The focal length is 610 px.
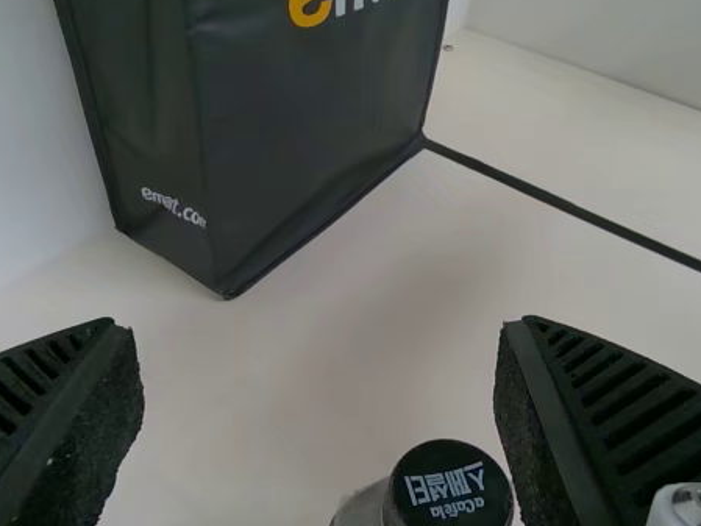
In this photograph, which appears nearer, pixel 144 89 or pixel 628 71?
pixel 144 89

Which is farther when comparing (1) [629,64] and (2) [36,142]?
(1) [629,64]

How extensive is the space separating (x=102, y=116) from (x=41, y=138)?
0.044m

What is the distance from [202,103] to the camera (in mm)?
361

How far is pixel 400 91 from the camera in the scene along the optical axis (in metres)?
0.535

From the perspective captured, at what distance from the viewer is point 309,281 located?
481 mm

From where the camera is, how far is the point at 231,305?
458 mm

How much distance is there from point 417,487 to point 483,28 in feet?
2.612

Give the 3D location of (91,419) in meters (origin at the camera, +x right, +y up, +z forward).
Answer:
(-0.042, -0.025, 0.098)

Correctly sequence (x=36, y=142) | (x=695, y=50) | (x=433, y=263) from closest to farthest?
(x=36, y=142)
(x=433, y=263)
(x=695, y=50)

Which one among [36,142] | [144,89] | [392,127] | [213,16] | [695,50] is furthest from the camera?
[695,50]

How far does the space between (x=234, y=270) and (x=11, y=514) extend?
39.3cm

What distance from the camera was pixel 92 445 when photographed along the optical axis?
0.324 ft

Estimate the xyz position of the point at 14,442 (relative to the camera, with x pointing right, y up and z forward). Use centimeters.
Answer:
(-4.7, -2.5, 8.4)

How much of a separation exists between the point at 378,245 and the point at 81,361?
0.419m

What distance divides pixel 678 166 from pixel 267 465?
1.744 ft

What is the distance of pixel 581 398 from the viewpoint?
9.3 centimetres

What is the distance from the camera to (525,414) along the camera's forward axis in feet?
0.327

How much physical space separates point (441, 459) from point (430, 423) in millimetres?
207

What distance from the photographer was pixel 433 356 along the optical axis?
1.428 feet

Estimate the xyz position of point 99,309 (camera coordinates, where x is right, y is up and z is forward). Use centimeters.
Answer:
(-18.4, -3.5, 44.7)

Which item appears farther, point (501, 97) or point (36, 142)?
point (501, 97)

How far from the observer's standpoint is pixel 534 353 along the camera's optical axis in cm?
10.7
